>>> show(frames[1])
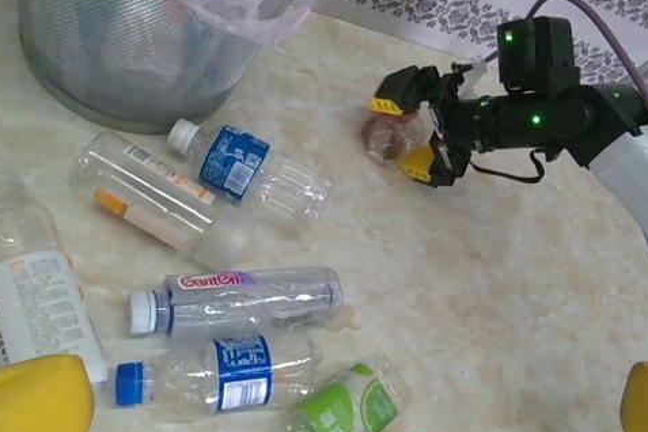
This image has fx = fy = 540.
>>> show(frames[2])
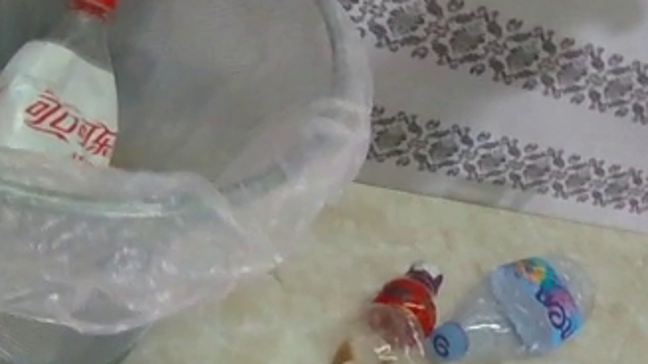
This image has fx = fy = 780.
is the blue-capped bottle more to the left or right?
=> right
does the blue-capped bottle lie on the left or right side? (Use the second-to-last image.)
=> left
